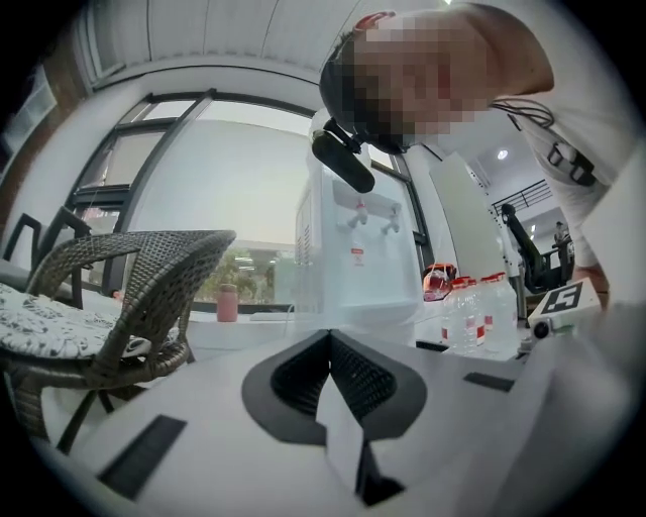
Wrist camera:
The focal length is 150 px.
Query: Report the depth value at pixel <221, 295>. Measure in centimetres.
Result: About 48cm
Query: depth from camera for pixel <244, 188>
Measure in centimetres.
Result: About 93cm
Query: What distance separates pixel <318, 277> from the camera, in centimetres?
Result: About 29cm
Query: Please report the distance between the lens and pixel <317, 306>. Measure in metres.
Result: About 0.28m
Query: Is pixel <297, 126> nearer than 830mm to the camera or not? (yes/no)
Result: No
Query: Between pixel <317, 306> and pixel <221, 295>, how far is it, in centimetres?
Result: About 42cm
